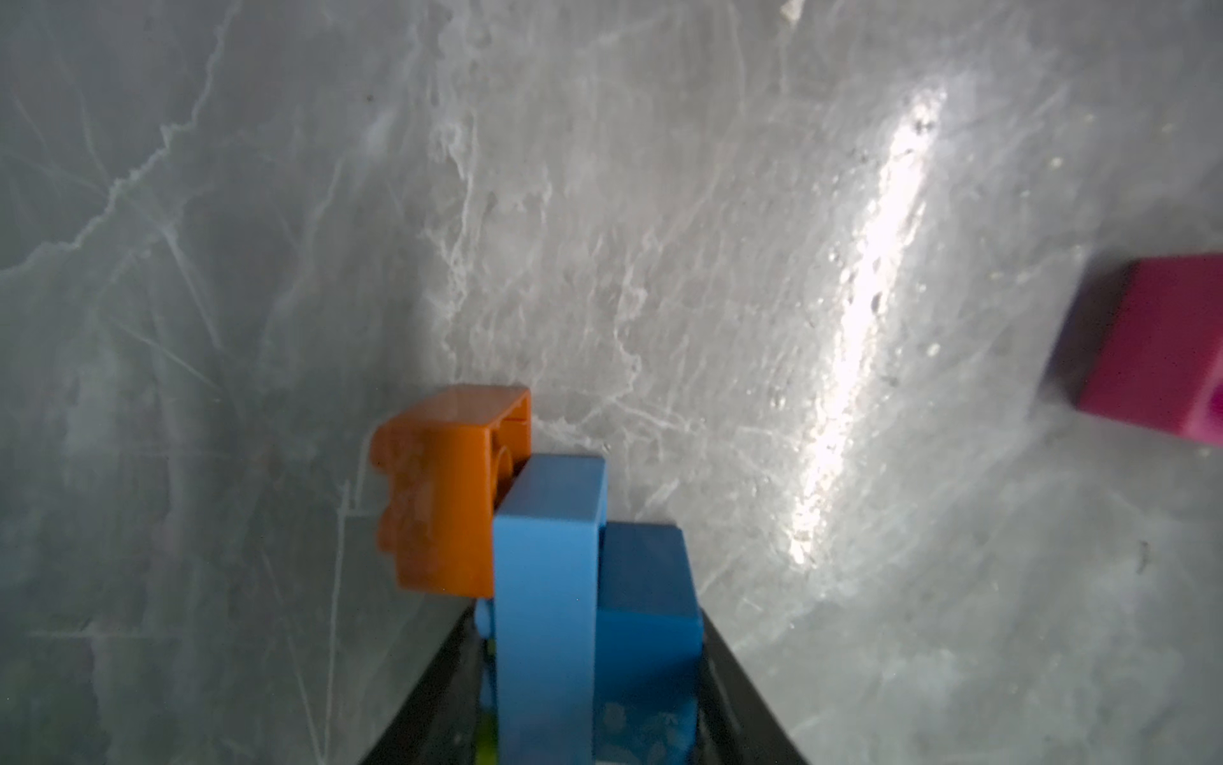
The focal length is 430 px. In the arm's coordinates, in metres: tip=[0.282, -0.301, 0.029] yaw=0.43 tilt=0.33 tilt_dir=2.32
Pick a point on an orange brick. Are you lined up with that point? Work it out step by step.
Orange brick: at (444, 489)
Where the gripper would land: (591, 626)
Offset right in the picture ≈ -0.026 m
Offset up in the picture ≈ 0.034 m
Picture right, in the arm's axes = (cos(yaw), sin(yaw)) = (cos(0.43), sin(0.43)) = (0.909, 0.417)
Picture up, in the arm's axes = (-sin(yaw), cos(yaw)) = (-0.417, 0.909)
Move = offset right * picture right + offset up * picture up = -0.026 * (0.909, 0.417) + 0.034 * (-0.417, 0.909) = (-0.038, 0.020) m
New position = tip + move = (0.282, -0.301) + (-0.038, 0.020) = (0.244, -0.281) m
Length of the move = sqrt((-0.038)^2 + 0.020^2) = 0.043 m
Lined up (within 0.02 m)? 0.043 >= 0.02, so no
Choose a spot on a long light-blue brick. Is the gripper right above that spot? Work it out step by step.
Long light-blue brick: at (549, 597)
Where the gripper would land: (591, 626)
Offset right in the picture ≈ -0.005 m
Offset up in the picture ≈ 0.018 m
Picture right, in the arm's axes = (cos(yaw), sin(yaw)) = (cos(0.43), sin(0.43)) = (0.909, 0.417)
Picture up, in the arm's axes = (-sin(yaw), cos(yaw)) = (-0.417, 0.909)
Move = offset right * picture right + offset up * picture up = -0.005 * (0.909, 0.417) + 0.018 * (-0.417, 0.909) = (-0.012, 0.014) m
New position = tip + move = (0.282, -0.301) + (-0.012, 0.014) = (0.270, -0.287) m
Length of the move = sqrt((-0.012)^2 + 0.014^2) = 0.018 m
Lined up (within 0.02 m)? 0.018 < 0.02, so yes
